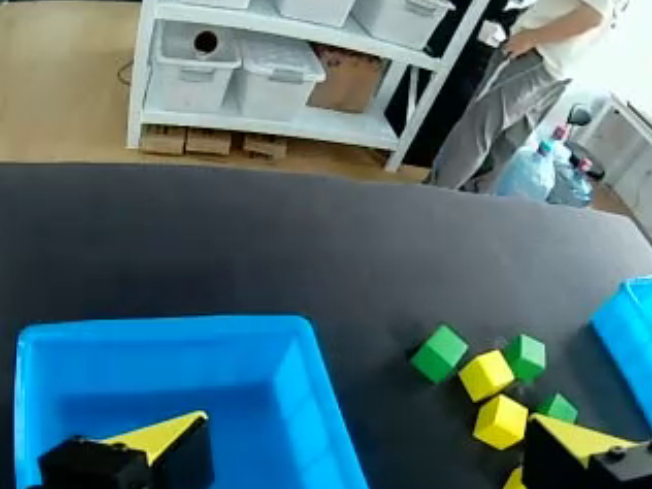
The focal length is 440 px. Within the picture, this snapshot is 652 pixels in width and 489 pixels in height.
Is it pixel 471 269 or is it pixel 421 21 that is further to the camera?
pixel 421 21

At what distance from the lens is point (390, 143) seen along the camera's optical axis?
5.804 feet

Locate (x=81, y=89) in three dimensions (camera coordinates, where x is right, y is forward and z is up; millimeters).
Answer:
(-1082, 1603, 679)

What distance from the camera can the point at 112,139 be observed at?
4.802ft

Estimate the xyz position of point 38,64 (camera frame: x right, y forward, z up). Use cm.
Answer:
(-140.4, 162.8, 86.8)

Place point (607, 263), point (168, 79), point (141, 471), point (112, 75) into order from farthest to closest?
1. point (112, 75)
2. point (168, 79)
3. point (607, 263)
4. point (141, 471)

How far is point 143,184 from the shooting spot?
1.247 ft

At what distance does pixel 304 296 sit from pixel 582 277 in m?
0.419

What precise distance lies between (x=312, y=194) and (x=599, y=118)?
2.981m

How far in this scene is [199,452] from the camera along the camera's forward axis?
101 millimetres

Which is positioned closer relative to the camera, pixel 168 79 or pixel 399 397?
pixel 399 397

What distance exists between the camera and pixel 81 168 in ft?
1.198

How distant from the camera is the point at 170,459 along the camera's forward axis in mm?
85

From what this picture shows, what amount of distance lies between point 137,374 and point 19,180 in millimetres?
239

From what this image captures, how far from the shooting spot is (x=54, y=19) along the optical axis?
198.2 cm

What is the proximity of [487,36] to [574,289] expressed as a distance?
138.9cm

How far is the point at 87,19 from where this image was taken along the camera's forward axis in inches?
81.38

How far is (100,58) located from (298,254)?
2.027m

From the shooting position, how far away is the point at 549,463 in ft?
0.277

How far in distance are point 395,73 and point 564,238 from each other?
1475 mm

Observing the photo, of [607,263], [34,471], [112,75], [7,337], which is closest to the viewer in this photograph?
[34,471]

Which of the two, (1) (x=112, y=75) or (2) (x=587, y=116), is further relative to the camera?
(2) (x=587, y=116)

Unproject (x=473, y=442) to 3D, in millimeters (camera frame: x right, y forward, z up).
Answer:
(115, 306, -158)
